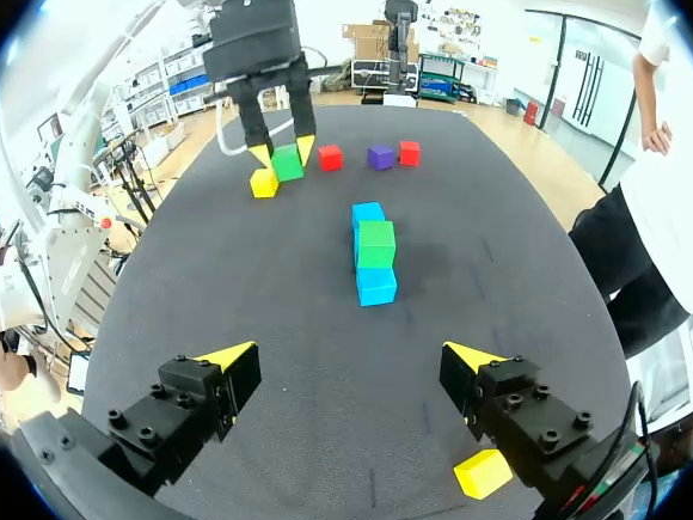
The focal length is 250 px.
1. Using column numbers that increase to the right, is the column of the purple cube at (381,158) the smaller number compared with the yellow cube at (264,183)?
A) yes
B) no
B
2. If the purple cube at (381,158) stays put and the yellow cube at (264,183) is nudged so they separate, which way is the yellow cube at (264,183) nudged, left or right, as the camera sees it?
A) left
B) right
A
